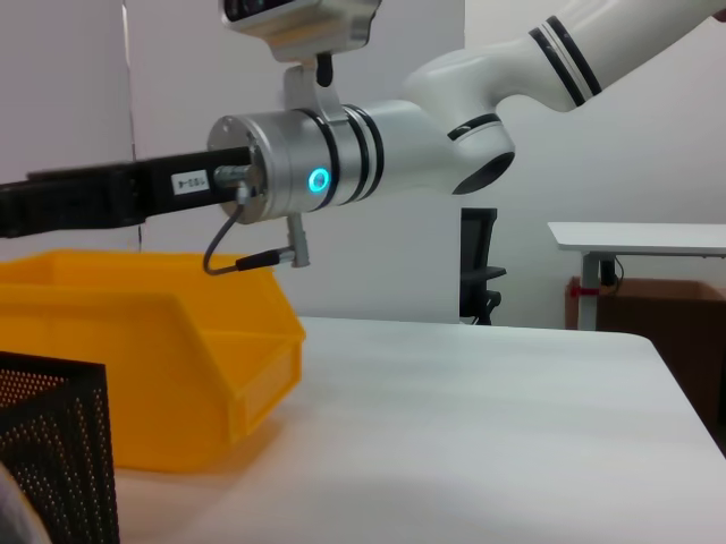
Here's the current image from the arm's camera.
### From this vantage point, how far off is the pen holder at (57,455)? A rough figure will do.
approx. 28 centimeters

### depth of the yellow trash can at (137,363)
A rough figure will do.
approx. 42 centimeters

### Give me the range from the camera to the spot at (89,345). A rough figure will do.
approx. 43 centimeters

